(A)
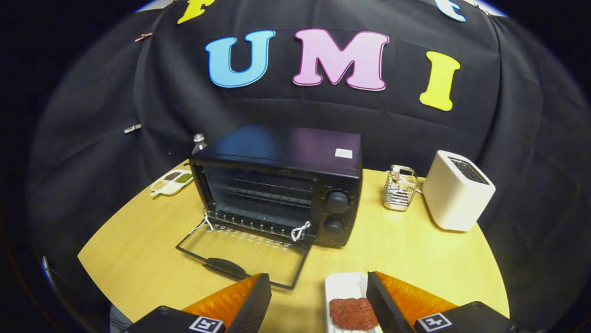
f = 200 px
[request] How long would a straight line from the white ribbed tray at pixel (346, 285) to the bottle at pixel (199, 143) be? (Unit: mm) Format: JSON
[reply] {"value_mm": 521}
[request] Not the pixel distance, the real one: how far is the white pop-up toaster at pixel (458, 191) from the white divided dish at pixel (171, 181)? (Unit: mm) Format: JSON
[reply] {"value_mm": 831}
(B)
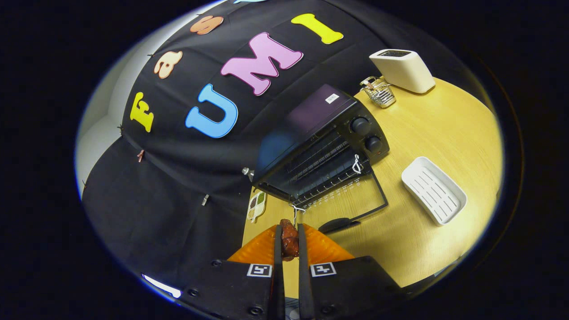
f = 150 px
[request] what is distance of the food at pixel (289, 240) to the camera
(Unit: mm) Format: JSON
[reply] {"value_mm": 100}
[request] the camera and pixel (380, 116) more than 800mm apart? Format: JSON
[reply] {"value": false}
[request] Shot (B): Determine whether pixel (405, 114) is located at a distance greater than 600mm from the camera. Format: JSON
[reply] {"value": false}
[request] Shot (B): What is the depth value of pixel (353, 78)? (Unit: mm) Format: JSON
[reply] {"value_mm": 587}
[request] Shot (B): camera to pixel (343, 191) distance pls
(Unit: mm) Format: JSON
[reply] {"value_mm": 357}
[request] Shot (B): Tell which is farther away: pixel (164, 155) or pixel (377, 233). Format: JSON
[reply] {"value": "pixel (164, 155)"}
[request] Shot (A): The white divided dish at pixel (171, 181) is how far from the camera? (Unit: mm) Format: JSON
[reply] {"value_mm": 609}
